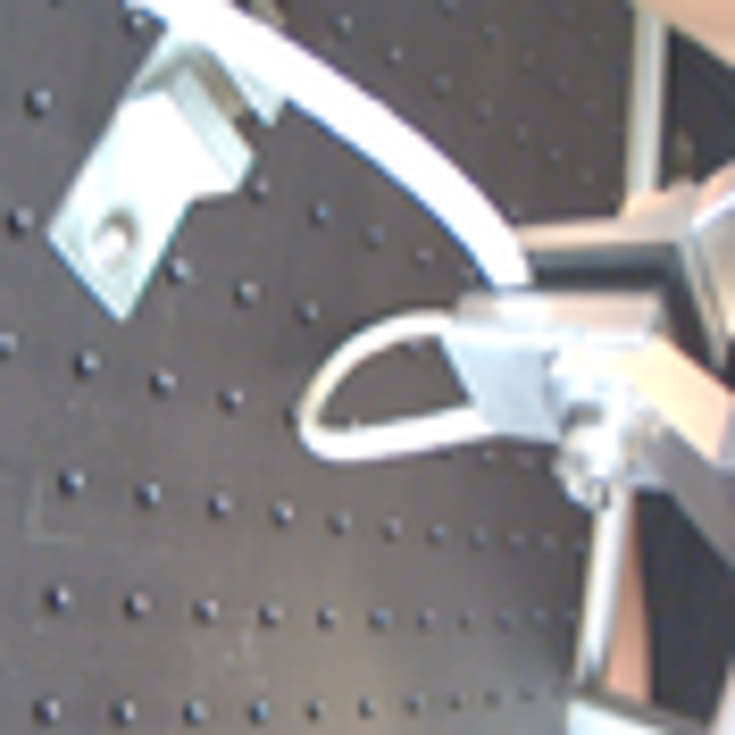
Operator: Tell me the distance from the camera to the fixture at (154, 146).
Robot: Approximately 237 mm.
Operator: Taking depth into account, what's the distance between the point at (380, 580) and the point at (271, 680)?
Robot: Approximately 52 mm.
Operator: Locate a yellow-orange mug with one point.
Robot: No yellow-orange mug in this image.
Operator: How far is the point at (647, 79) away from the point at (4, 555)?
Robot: Approximately 344 mm.
